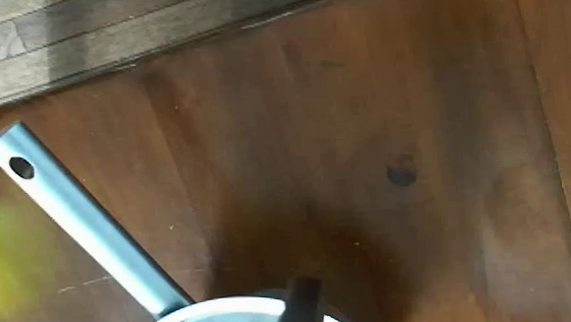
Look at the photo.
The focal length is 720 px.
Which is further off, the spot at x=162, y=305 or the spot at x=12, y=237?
The spot at x=12, y=237
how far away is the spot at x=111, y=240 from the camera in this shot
About 41.0 cm
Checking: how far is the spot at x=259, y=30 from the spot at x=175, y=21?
About 87.0 cm
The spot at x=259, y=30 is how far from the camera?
About 46.1 cm
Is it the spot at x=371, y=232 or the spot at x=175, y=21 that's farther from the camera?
The spot at x=175, y=21
